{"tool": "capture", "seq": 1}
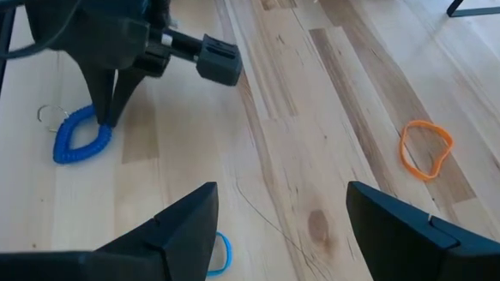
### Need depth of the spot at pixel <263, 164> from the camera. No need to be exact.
247mm.

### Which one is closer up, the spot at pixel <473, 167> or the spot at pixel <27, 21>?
The spot at pixel <473, 167>.

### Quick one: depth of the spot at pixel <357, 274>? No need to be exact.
208mm.

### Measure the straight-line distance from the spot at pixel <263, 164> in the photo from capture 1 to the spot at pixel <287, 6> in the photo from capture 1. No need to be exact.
217mm.

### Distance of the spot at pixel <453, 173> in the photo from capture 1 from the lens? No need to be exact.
252mm.

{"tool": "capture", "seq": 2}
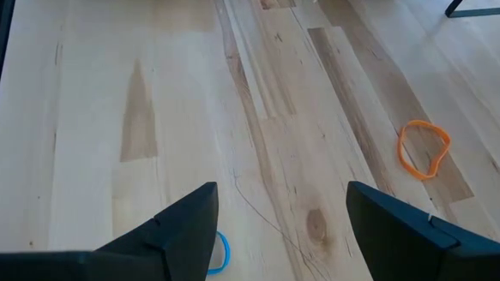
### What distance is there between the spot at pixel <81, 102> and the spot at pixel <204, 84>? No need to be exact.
114mm.

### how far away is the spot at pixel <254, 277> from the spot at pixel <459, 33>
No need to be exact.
387mm.

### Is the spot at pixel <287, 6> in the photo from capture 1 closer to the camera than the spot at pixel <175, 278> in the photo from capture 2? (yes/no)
No.

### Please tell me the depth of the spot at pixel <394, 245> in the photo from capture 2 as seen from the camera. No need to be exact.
73mm.

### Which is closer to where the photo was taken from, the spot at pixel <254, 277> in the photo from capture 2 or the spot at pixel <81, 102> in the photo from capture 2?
The spot at pixel <254, 277> in the photo from capture 2.

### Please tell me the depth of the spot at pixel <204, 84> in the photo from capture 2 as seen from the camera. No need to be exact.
282mm.

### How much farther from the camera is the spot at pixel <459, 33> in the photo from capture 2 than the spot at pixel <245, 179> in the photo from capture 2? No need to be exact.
108mm.

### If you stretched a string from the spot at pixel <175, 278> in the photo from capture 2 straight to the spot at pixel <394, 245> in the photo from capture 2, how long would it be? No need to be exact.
57mm.

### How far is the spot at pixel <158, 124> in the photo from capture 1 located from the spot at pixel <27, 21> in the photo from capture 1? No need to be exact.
197mm.

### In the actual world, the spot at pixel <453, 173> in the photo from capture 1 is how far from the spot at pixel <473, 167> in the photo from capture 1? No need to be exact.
25mm.

